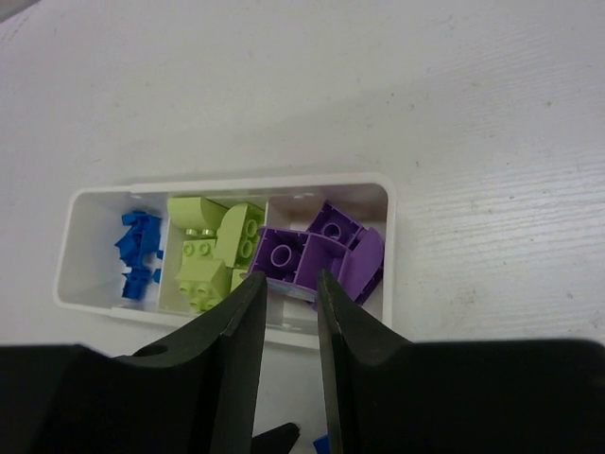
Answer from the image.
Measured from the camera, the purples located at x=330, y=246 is 0.21 m away.
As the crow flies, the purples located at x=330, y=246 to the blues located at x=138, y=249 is 0.19 m.
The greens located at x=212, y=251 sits 0.29 m from the camera.
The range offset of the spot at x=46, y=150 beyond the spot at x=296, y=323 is 0.17 m.
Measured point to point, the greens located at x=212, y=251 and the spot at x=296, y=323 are 0.08 m apart.
